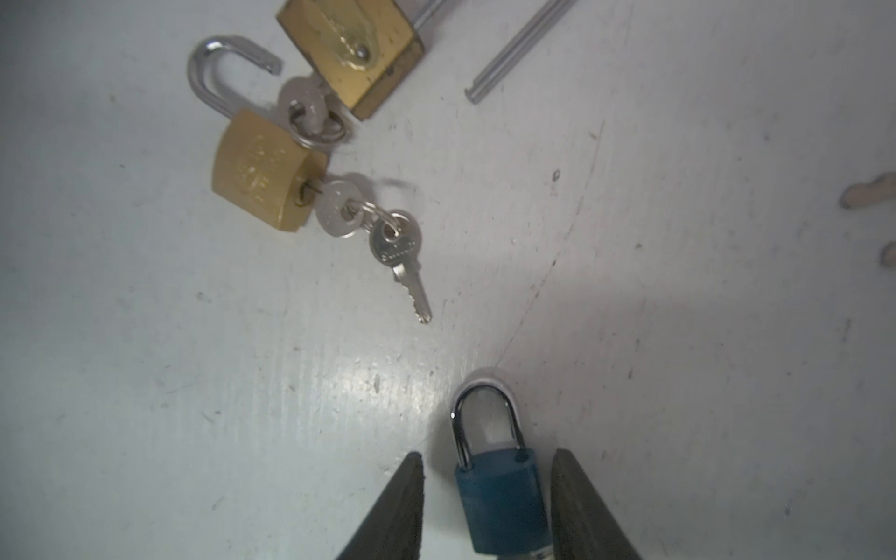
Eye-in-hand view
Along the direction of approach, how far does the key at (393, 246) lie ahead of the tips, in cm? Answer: ~2.8 centimetres
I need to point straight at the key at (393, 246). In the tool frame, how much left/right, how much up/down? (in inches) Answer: left 1.0 inches; up 2.3 inches
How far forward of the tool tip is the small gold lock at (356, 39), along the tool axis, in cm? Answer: ~3.7 centimetres
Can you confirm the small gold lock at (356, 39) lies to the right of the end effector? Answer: no
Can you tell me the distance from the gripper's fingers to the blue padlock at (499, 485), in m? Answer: ~0.012 metres
